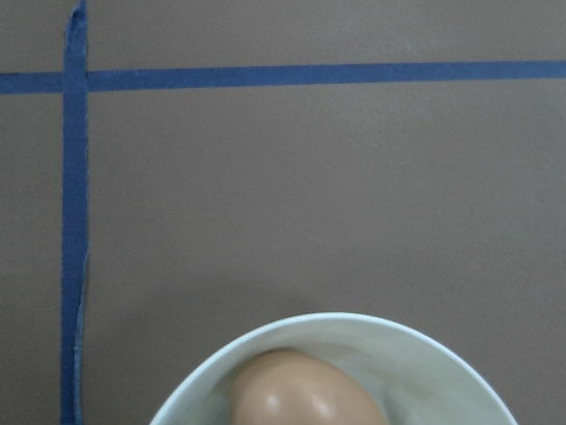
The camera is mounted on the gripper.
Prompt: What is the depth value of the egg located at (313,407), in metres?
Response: 0.145

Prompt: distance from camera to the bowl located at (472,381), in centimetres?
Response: 15.8

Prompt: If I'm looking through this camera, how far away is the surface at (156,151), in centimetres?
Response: 20.2

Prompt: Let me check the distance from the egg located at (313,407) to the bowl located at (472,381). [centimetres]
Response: 5.4

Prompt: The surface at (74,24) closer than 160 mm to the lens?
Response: No.

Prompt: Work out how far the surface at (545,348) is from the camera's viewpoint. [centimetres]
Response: 20.5

